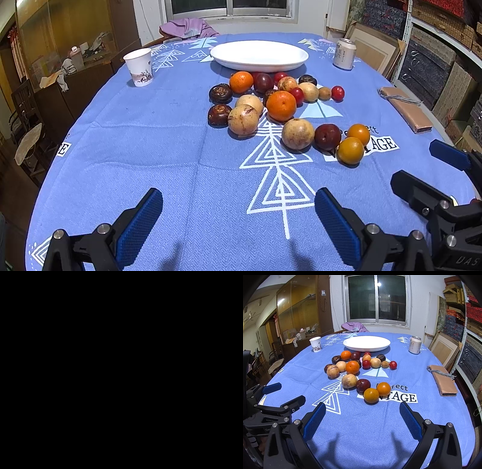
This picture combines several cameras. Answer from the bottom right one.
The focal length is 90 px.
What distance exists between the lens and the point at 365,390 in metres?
0.224

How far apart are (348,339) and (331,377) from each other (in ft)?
1.041

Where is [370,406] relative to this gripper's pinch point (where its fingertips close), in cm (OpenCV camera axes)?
(1.7, 3.5, 8.7)

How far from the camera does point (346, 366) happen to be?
0.298m

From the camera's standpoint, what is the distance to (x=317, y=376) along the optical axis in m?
0.318

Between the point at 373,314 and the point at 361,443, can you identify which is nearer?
the point at 361,443

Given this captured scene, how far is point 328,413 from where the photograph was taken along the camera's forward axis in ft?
0.655

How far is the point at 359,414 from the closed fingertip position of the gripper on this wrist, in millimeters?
87

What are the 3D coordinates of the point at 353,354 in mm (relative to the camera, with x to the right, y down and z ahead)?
(-36, -91, 363)

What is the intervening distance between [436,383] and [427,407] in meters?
0.132

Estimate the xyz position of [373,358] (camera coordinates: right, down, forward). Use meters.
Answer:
(0.040, -0.070, 0.341)

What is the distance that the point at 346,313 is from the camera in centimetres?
140.9

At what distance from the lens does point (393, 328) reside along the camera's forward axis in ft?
4.484

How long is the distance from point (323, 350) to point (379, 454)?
22.10 inches

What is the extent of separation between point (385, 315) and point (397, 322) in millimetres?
258

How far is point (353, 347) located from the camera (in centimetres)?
39.3

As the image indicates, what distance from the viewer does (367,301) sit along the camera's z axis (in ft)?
4.045

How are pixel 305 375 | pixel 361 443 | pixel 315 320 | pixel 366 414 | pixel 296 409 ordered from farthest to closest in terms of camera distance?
pixel 315 320 → pixel 305 375 → pixel 366 414 → pixel 361 443 → pixel 296 409

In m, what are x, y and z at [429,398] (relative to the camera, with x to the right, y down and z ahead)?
(0.198, 0.066, 0.216)

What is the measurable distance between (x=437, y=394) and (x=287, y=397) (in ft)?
1.668

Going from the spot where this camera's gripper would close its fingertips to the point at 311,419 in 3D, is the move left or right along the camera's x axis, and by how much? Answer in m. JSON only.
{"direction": "left", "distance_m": 0.051}

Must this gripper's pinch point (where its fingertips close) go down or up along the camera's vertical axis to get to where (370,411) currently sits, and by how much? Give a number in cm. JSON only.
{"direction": "down", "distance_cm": 4.5}

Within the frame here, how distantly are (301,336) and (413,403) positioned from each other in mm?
1662

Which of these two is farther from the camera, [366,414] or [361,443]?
[366,414]

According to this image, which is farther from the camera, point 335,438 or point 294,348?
point 294,348

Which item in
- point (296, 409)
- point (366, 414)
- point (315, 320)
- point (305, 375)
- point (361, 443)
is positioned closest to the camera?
point (296, 409)

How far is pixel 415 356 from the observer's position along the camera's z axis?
0.413m
